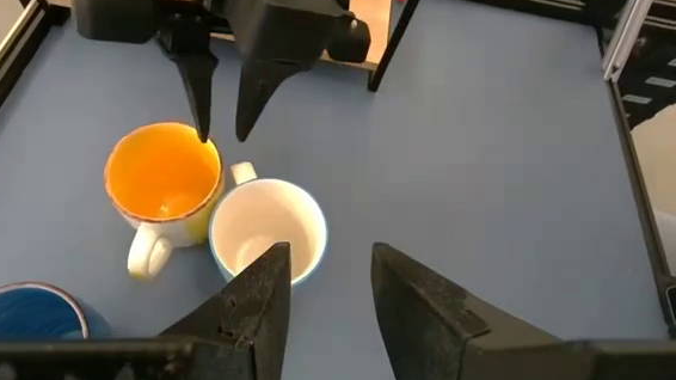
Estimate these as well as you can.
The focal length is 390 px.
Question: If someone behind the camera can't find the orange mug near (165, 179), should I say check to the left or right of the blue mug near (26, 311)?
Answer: right

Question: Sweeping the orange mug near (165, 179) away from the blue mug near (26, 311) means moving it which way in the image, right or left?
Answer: right

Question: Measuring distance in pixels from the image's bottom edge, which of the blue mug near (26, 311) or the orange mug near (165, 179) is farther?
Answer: the orange mug

